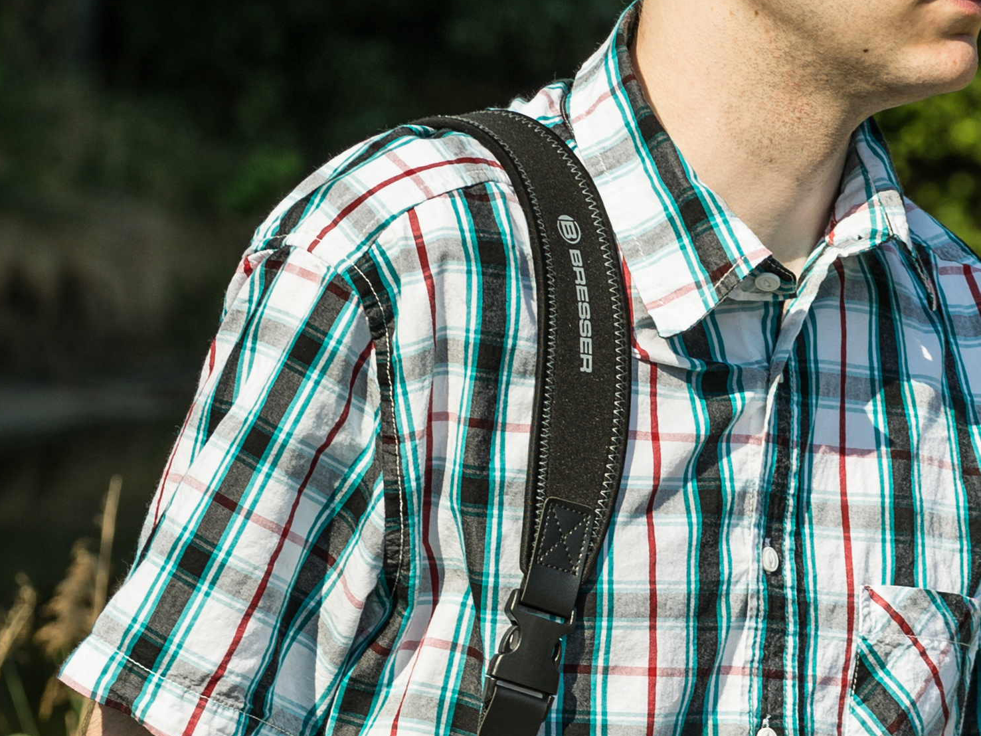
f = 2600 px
Is the camera more than 200 cm away from the plastic buckle clip at [531, 648]? Write 1 for yes and 0 for no.

0

From where this photo was taken, how far away is the shirt sleeve cuff? Report lengths in cm. No need to be exact.

About 111 cm.

What's the range from the camera to the surface at [383, 412]? Report lengths in cm. No need to be exact.

About 111 cm.

The plastic buckle clip at [531, 648] to the surface at [358, 552], how far? Report lengths in cm. No need to be exact.

About 9 cm.

